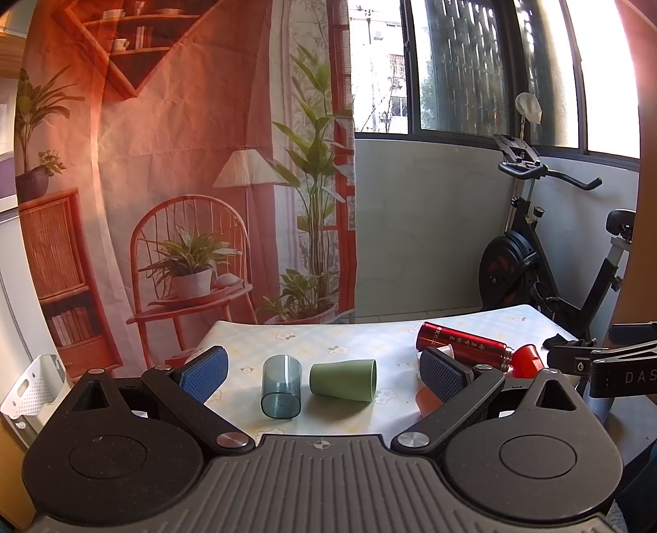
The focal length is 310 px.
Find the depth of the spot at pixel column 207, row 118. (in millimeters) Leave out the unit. 799
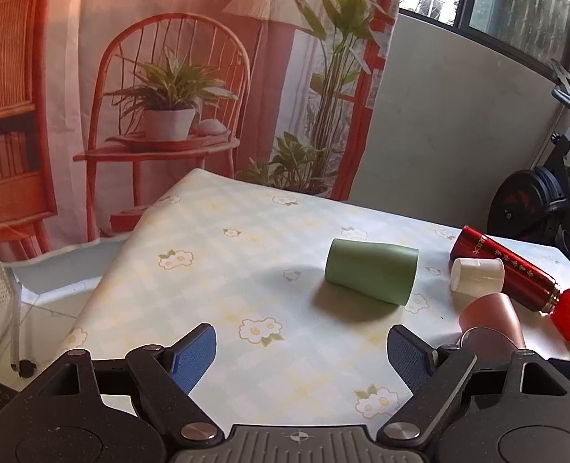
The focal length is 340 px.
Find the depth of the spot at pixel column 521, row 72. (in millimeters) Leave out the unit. 1200
